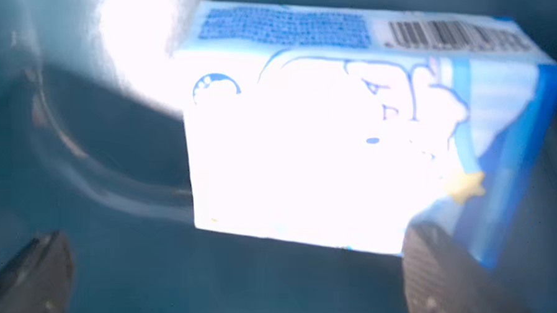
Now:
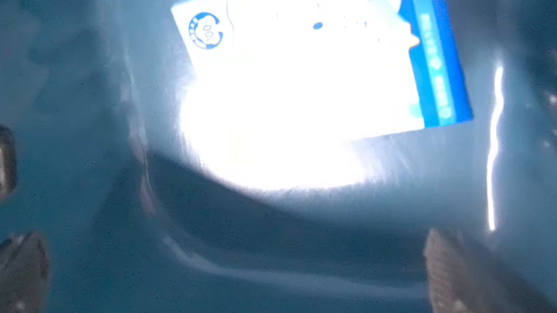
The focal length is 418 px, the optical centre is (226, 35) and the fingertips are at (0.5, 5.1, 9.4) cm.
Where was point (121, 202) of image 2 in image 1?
[4, 123]
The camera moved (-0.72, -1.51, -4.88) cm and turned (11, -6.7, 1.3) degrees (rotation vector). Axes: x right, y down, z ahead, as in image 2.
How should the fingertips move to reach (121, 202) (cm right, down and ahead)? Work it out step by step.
Same point in image 1: (4, 123)
Lens distortion: small
Corrected for the turn = (4, 123) rotated by (-11, 6.7, -1.3) degrees = (55, 209)
Shift in x = 55 - 121 = -66 px
Pixels from centre = 55 - 226 = -171 px
Depth = (focal length * move right - pixels from centre * move ahead) / shift = (418 * (-0.72) - (-171) * (-4.88)) / (-66) = (-300.96 - 834.48) / (-66) = -1135.44 / (-66) = 17.2 cm
Right of the camera: about -4.3 cm
Down from the camera: about 6.5 cm
Offset = (right, down, depth) - fingertips = (-4.3, 6.5, 17.2) - (0.5, 5.1, 9.4) = (-4.8, 1.4, 7.8) cm
Between the fingers? no
